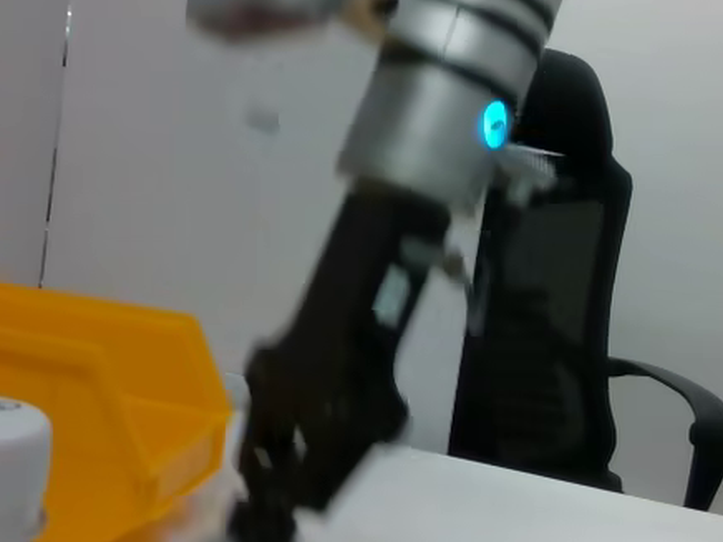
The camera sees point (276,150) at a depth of 888 millimetres.
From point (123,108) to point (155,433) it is 377 millimetres.
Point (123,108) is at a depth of 903 millimetres.
